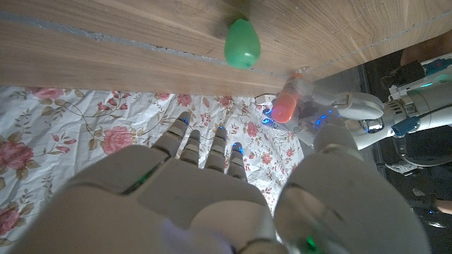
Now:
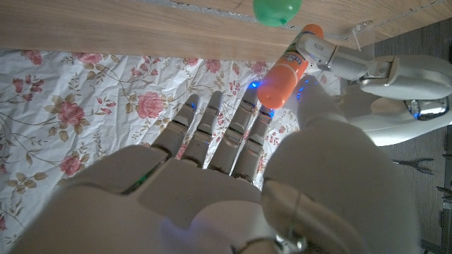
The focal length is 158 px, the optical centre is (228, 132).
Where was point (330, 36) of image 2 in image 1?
[281, 76]
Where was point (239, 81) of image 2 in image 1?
[209, 113]
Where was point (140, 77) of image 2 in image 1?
[107, 112]
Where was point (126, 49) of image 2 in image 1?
[93, 84]
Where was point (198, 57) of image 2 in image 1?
[169, 92]
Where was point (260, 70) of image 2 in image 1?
[227, 104]
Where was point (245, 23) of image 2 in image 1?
[215, 65]
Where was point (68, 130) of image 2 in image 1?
[7, 175]
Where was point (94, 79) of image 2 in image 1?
[51, 115]
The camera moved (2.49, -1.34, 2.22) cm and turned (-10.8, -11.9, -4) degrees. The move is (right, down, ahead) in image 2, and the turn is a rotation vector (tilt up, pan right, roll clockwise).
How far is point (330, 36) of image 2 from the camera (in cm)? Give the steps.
In image 1: (281, 76)
Lens distortion: small, but non-square pixels can throw off triangulation
Depth by eye ≈ 52.0 cm
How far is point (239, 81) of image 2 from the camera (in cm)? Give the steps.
In image 1: (209, 113)
Lens distortion: small
With the camera's turn undone = (209, 113) rotated by (10.8, 11.9, 4) degrees = (244, 82)
Disparity in x = 244 − 239 = 5 px, too small to triangulate
Depth by eye ≈ 64.5 cm
